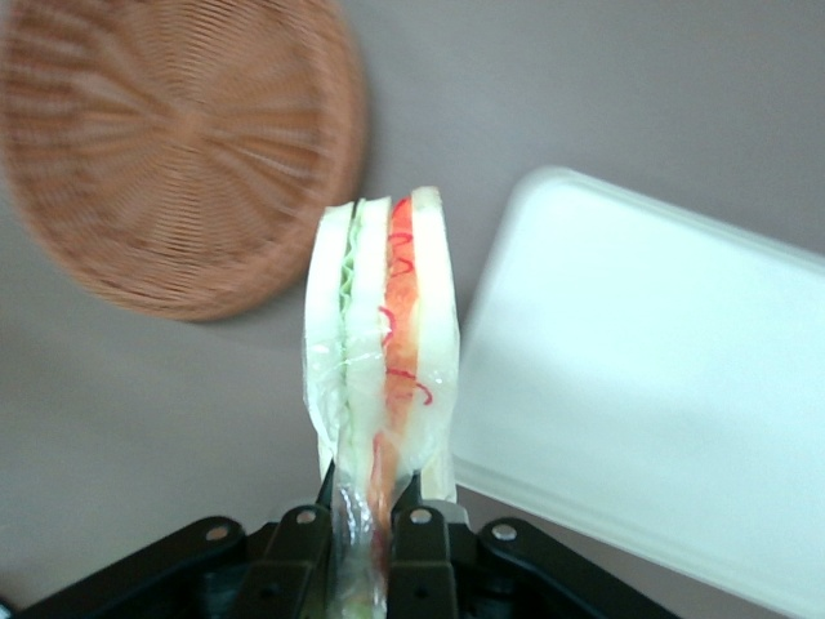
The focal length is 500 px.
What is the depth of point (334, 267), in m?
0.155
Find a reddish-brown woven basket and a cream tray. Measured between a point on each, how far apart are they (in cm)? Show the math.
Reddish-brown woven basket: at (169, 142), depth ~ 40.6 cm
Cream tray: at (643, 387), depth ~ 39.4 cm
Gap in the image plane ~ 43.0 cm
Depth gap = 40.6 - 39.4 = 1.2 cm
Total distance = sqrt(gap in the image plane**2 + depth gap**2) = sqrt(43.0**2 + 1.2**2) = 43.0 cm
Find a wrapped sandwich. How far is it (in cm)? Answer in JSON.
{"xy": [386, 324], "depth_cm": 14.0}
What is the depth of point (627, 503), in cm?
41.0
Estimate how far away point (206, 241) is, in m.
0.412
